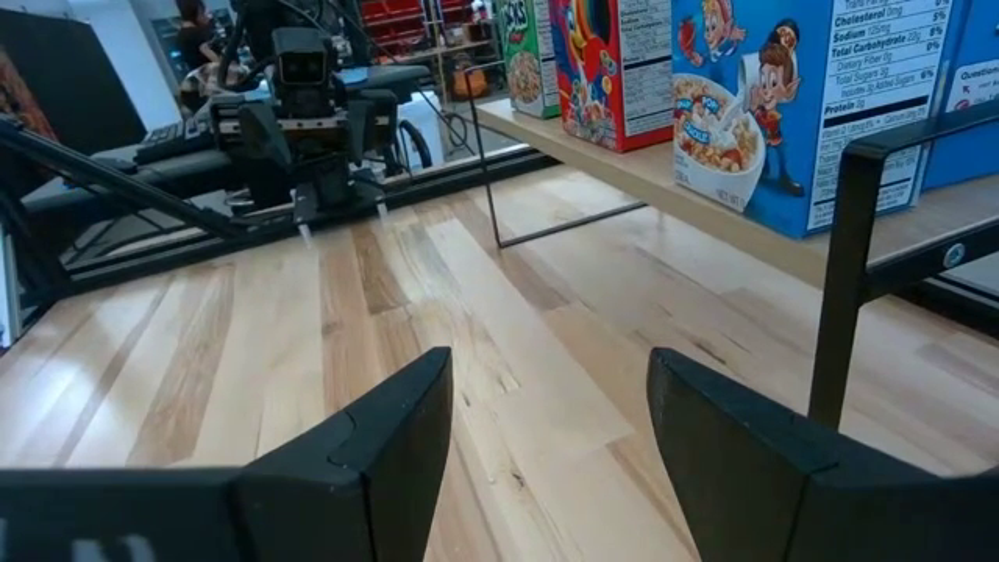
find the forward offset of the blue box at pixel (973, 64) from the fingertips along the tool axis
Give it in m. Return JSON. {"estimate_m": 0.062}
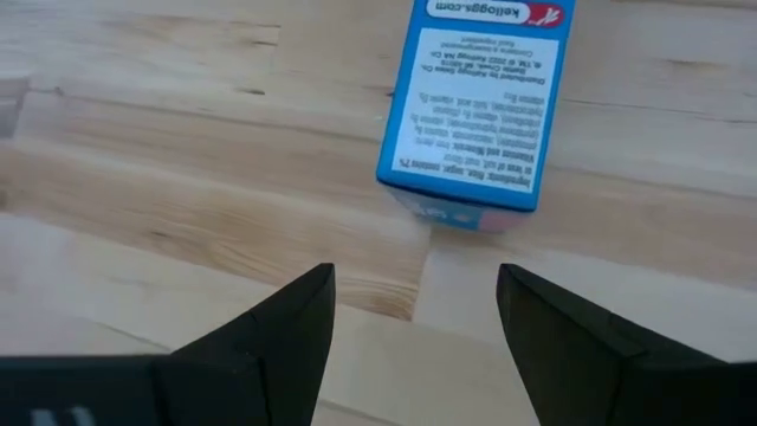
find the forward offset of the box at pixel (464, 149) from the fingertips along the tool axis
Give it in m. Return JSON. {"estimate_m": 0.008}
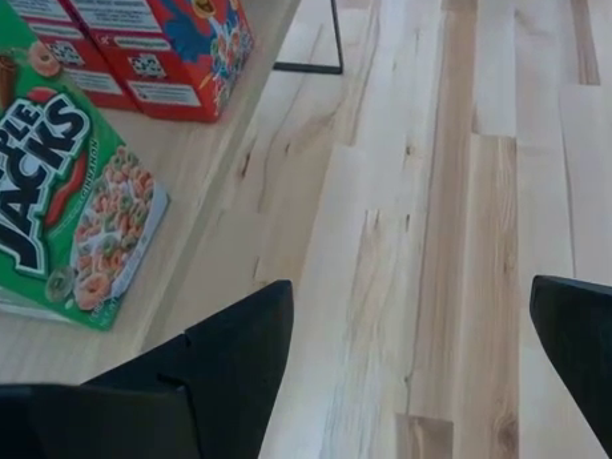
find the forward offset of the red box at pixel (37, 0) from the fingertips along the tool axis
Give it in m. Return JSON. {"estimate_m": 0.113}
